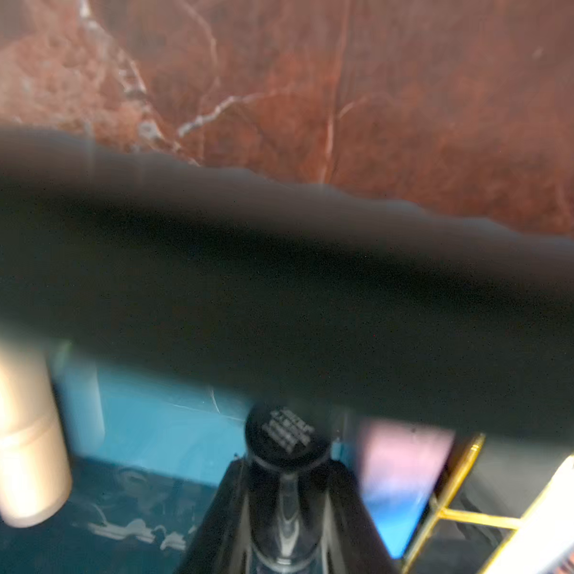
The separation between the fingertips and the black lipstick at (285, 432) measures 27 mm.
